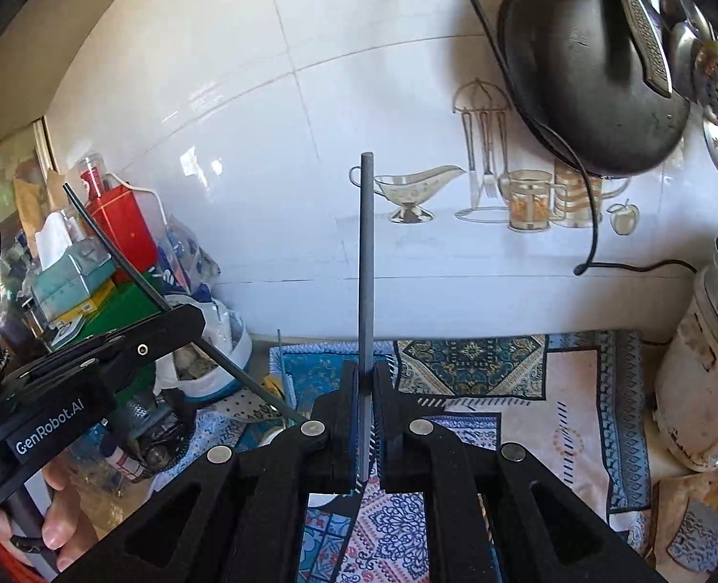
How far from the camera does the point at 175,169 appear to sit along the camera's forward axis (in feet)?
1.297

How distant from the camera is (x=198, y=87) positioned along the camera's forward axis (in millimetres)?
299

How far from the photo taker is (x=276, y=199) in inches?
15.18

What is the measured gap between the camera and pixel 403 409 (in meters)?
0.088

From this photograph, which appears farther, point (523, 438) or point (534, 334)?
point (534, 334)

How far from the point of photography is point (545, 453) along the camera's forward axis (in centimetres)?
29.5

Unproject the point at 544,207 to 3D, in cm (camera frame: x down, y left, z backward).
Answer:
(-9.8, -21.6, -28.6)

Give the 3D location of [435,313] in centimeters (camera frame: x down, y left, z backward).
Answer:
(3.3, -11.3, -42.7)

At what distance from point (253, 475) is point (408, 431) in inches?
1.71

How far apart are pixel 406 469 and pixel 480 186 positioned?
0.313 meters

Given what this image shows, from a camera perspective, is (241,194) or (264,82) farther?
(241,194)

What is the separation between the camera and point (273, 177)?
0.365 meters

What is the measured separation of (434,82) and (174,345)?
0.318 meters

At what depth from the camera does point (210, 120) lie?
0.330 m

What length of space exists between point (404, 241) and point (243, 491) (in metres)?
0.344

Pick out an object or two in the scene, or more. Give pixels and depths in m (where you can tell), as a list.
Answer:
- patterned cloth (536, 412): 0.351 m
- dark chopstick (123, 258)
- grey chopstick (367, 268)

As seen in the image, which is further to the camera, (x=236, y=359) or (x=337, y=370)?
(x=337, y=370)

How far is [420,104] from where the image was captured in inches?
10.41
